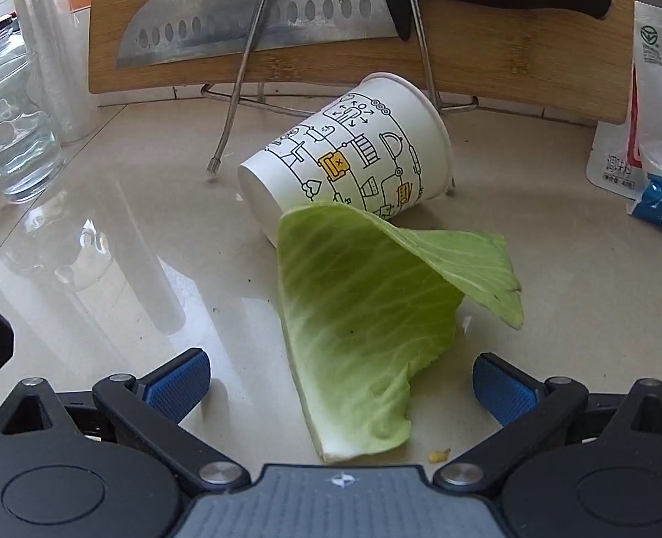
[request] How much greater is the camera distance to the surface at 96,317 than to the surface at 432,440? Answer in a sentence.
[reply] Relative to the surface at 432,440, the surface at 96,317 is further back by 1.6 in.
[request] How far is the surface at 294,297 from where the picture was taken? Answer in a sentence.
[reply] The distance between the camera and the surface at 294,297 comes out to 6.4 in.
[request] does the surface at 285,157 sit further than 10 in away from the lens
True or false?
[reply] False.
